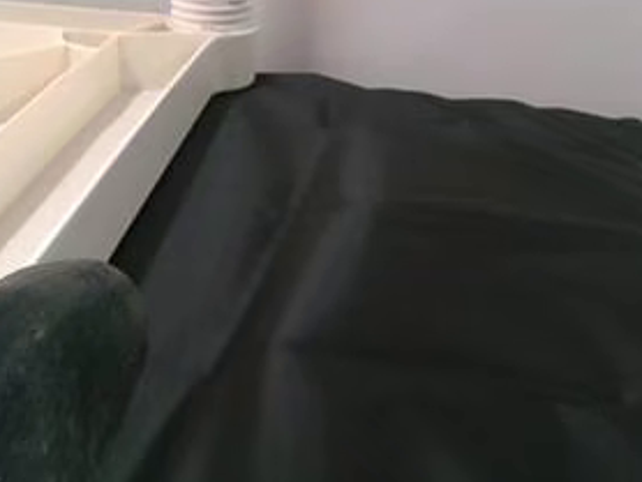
Question: From where this photo was taken, how far away is the spot at pixel (188, 471)?
Answer: 0.260 m.

Question: From where this photo was taken, how far away is the spot at pixel (202, 294)?
Answer: 0.343 m.

Question: From where this photo was taken, how far away is the spot at pixel (197, 307)?
Answer: 0.335 m.

Question: From where this photo was taken, how far away is the spot at pixel (456, 473)?
Answer: 0.267 m.

Question: From where this photo was taken, how far away is the spot at pixel (17, 86)?
Answer: 0.454 m.

Question: From where this photo was taken, how far away is the spot at pixel (566, 326)?
Answer: 0.346 m.

Question: Depth reading at the spot at pixel (132, 367)?
Answer: 0.102 m.

